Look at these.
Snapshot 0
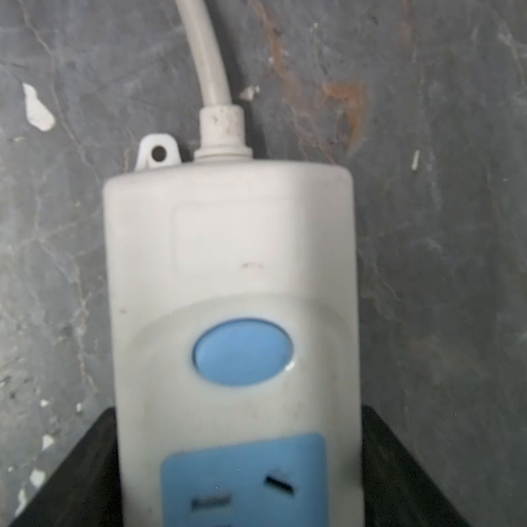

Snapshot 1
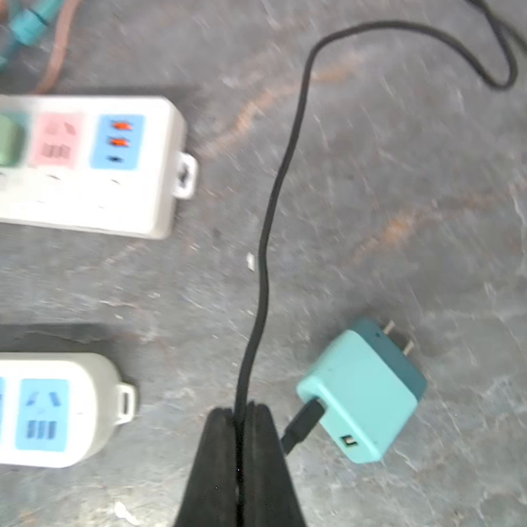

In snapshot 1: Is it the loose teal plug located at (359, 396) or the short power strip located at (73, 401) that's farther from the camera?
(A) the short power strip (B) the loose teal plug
A
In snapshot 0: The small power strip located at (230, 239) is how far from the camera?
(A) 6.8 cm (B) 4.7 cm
A
